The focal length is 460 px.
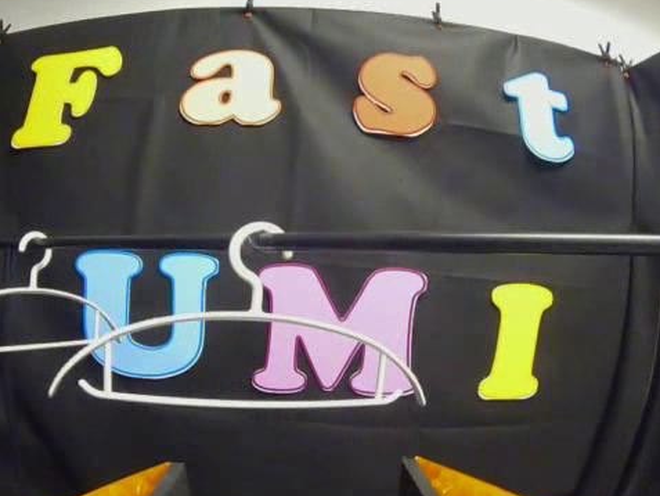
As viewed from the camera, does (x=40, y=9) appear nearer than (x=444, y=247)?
No

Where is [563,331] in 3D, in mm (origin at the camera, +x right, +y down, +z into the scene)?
(567, 219, 946)

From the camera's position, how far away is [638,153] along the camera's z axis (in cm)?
101.4

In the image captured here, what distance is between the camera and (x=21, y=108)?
0.876 meters

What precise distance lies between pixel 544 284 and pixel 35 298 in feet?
3.863

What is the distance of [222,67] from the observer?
3.174ft

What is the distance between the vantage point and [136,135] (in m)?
0.923

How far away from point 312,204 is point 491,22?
0.828 metres

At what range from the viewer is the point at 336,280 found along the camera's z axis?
0.912 m

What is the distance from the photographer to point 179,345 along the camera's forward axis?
858 millimetres

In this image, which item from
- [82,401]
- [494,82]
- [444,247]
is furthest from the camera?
[494,82]

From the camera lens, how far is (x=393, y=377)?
2.930 ft

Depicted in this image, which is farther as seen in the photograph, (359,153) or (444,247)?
(359,153)

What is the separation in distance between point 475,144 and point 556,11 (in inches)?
28.79

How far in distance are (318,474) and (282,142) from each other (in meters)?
0.841

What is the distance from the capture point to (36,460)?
789 millimetres

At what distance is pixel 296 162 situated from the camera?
0.950 m

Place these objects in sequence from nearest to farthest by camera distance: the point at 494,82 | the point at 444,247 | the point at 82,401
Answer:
the point at 444,247 → the point at 82,401 → the point at 494,82

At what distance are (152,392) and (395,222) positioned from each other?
2.185 ft

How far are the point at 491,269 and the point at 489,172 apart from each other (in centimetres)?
25.4

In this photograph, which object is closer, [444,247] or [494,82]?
[444,247]

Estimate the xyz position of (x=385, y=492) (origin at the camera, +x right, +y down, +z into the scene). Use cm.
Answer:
(14.0, 62.8, 86.7)

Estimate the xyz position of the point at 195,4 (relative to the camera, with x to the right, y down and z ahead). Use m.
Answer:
(-0.353, -0.776, 1.024)
